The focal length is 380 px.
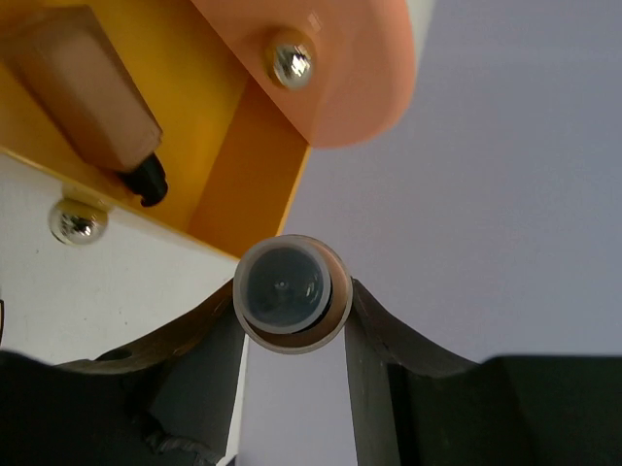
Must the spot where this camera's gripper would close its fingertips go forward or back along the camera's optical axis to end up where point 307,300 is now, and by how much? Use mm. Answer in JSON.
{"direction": "back", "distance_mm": 38}

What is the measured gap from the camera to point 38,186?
0.27 meters

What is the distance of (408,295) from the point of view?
1.519 feet

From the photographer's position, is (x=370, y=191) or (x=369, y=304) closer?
(x=369, y=304)

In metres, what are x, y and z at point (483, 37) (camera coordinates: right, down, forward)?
(0.171, -0.200, 0.374)

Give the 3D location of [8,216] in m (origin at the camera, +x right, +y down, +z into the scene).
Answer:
(-0.209, -0.015, 0.259)

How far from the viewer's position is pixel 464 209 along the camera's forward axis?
414 mm

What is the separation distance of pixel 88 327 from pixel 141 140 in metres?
0.23

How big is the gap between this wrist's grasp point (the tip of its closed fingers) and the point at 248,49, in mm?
105

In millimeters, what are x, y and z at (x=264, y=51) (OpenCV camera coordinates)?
(-19, -77, 155)

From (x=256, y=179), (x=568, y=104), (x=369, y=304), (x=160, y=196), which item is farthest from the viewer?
(x=568, y=104)

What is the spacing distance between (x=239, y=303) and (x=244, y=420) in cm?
60.5

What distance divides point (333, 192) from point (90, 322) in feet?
0.98

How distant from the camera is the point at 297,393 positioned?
0.57 metres

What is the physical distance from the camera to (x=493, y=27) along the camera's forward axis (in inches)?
14.52

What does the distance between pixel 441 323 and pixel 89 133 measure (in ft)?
1.33

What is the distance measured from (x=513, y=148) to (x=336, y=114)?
0.859 feet

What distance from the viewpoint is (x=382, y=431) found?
6.6 cm

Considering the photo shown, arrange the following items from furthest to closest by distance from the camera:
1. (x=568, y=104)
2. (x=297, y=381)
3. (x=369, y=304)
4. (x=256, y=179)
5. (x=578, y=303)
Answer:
1. (x=297, y=381)
2. (x=578, y=303)
3. (x=568, y=104)
4. (x=256, y=179)
5. (x=369, y=304)

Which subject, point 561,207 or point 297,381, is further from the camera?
point 297,381

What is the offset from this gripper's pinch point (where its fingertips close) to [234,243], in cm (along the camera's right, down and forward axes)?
(-4.5, -1.4, 10.8)

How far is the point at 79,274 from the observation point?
0.32 meters

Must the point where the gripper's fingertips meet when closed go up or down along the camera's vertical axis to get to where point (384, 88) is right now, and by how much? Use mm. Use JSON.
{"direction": "up", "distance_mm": 84}

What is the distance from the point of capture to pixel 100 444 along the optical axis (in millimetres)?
49

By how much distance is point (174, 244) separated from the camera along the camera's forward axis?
404 millimetres

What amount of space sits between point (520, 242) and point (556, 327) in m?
0.10

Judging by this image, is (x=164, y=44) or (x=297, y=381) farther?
(x=297, y=381)
